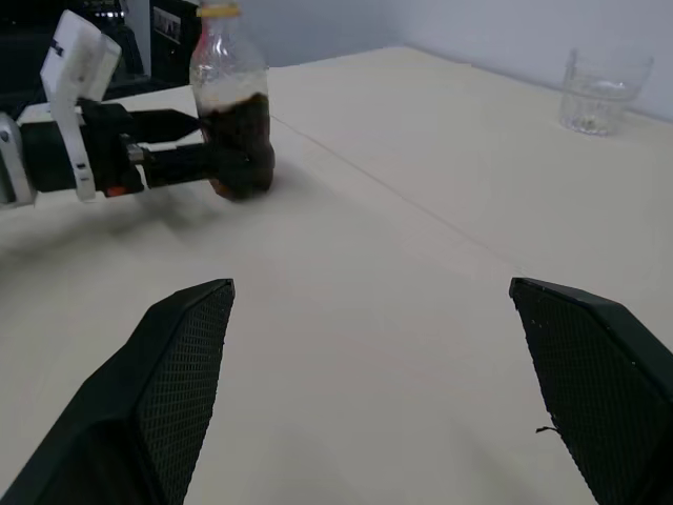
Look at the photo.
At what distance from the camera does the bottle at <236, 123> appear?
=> I'd estimate 0.319 meters.
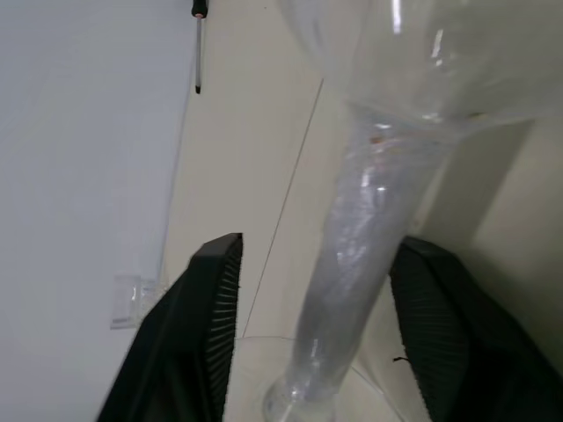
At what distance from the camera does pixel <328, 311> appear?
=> I'd estimate 0.091 meters.
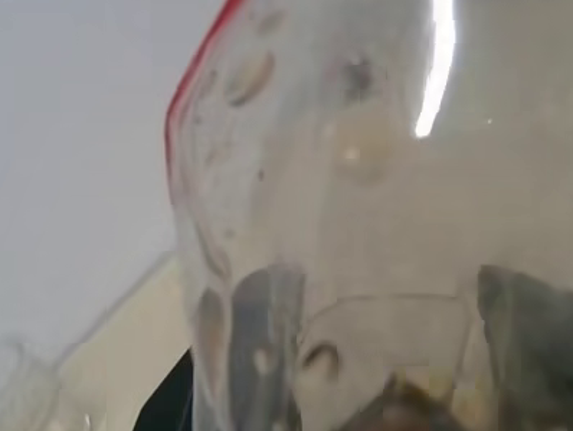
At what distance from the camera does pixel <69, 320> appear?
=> I'd estimate 0.506 meters.
